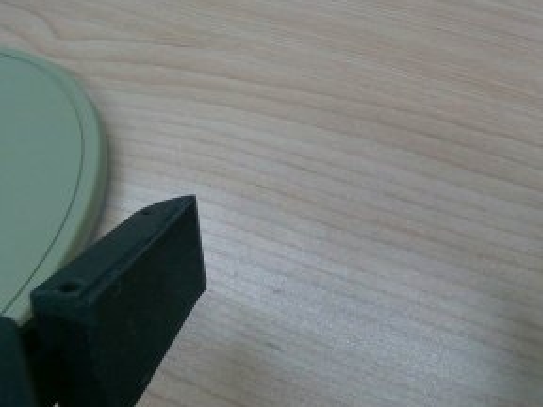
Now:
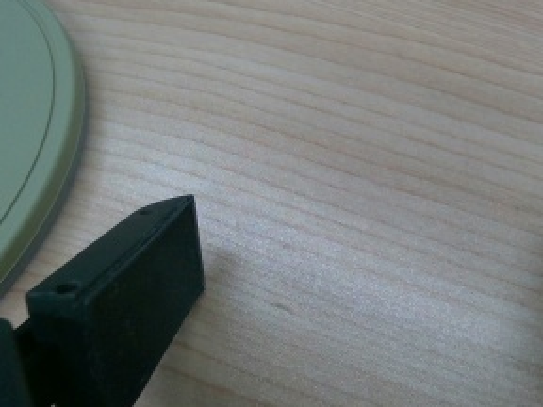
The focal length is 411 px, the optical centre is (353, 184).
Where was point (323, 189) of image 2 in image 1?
[310, 240]
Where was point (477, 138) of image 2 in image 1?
[446, 193]
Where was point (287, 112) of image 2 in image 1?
[280, 172]
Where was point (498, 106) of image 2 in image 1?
[465, 164]
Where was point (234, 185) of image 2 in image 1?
[233, 238]
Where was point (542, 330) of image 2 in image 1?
[500, 365]
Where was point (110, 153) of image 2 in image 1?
[127, 211]
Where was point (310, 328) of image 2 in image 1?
[296, 365]
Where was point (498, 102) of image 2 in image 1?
[465, 161]
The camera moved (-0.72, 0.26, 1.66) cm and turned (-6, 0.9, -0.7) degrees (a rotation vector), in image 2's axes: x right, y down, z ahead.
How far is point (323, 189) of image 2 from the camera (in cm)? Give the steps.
Same point in image 1: (310, 240)
Lens distortion: small
With the camera's turn undone = (310, 240) rotated by (6, -0.9, 0.7) degrees = (303, 196)
Shift in x = 303 - 323 = -20 px
Pixels from centre = 303 - 353 = -50 px
Depth = (focal length · move right - pixels from centre · move ahead) / shift = (411 · (-0.72) - (-50) · 1.66) / (-20) = (-295.92 - (-83)) / (-20) = -212.92 / (-20) = 10.6 cm
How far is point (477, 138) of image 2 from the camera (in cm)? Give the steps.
Same point in image 1: (446, 193)
Lens distortion: small
With the camera's turn undone = (446, 193) rotated by (6, -0.9, 0.7) degrees = (440, 151)
Shift in x = 440 - 477 = -37 px
Pixels from centre = 440 - 353 = 87 px
Depth = (focal length · move right - pixels from centre · move ahead) / shift = (411 · (-0.72) - 87 · 1.66) / (-37) = (-295.92 - 144.42) / (-37) = -440.34 / (-37) = 11.9 cm
